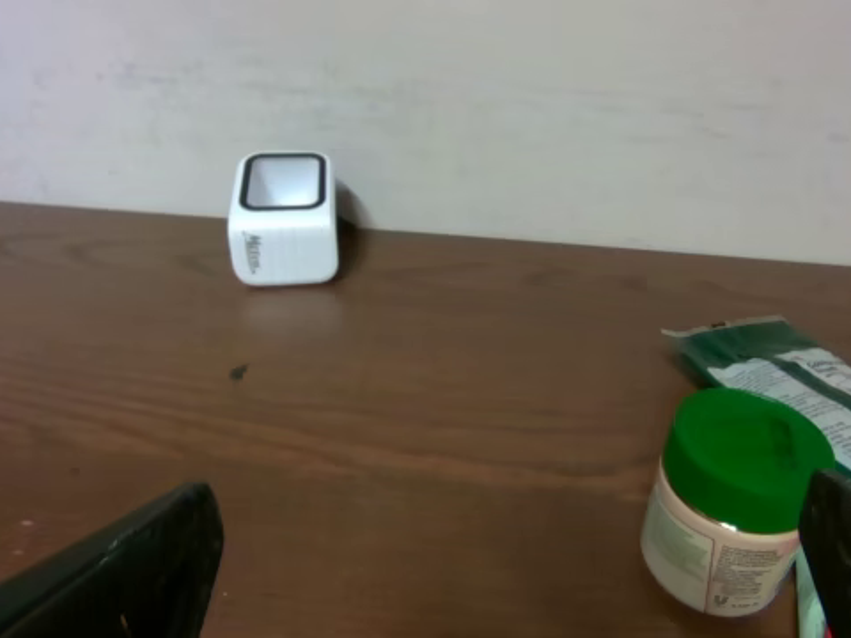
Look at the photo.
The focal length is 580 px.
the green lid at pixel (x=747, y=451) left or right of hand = Right
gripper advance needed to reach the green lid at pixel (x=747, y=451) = 120 mm
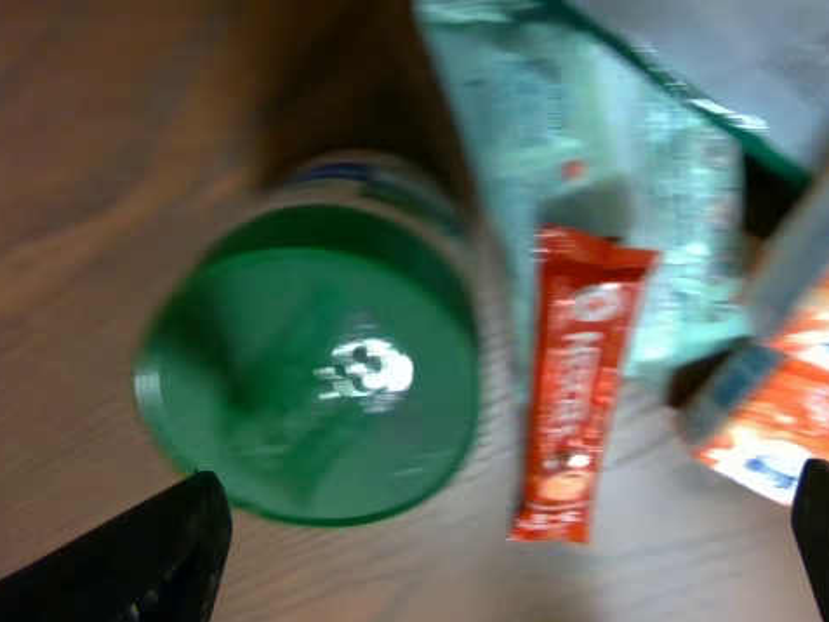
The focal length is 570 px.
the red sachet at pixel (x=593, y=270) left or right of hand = Right
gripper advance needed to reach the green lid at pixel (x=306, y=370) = 20 mm
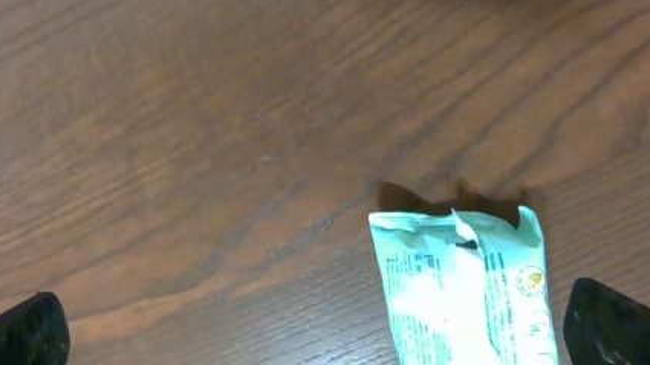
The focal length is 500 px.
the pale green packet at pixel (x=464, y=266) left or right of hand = Right
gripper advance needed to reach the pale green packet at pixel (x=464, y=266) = 107 mm
